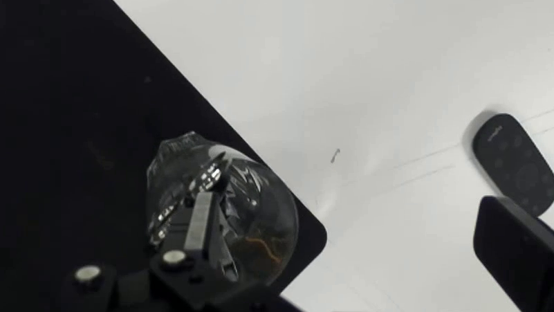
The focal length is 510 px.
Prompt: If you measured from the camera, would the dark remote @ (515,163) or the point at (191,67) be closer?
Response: The point at (191,67).

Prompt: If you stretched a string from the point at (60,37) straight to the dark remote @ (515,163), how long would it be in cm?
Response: Roughly 40.4 centimeters.

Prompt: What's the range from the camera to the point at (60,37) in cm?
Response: Roughly 32.6 centimeters.

